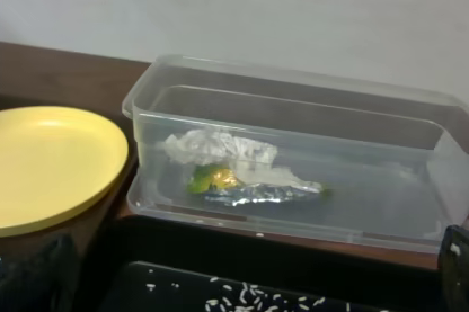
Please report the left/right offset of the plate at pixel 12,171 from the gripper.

Estimate: 22.8 cm left.

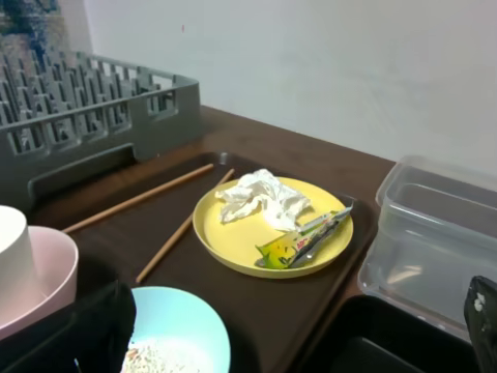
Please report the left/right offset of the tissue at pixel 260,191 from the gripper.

Estimate: 4.4 cm left.

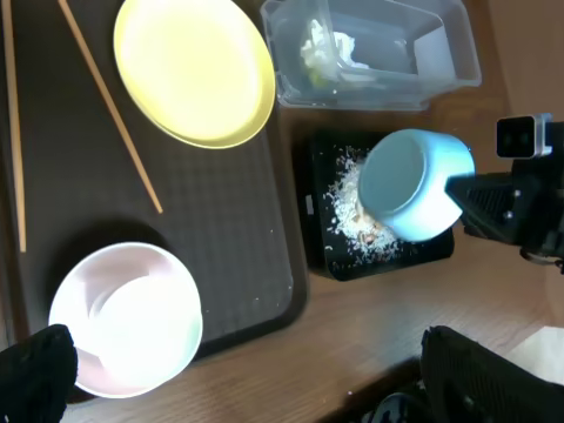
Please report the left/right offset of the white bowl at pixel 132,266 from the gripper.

Estimate: 9.6 cm left.

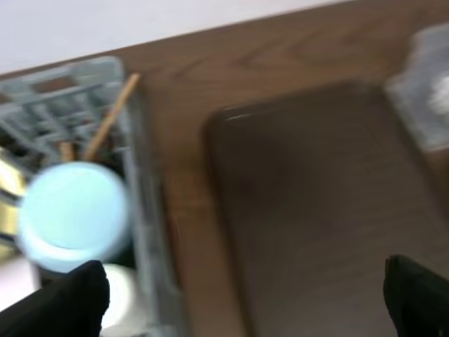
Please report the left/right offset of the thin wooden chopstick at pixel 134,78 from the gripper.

Estimate: 13.1 cm left.

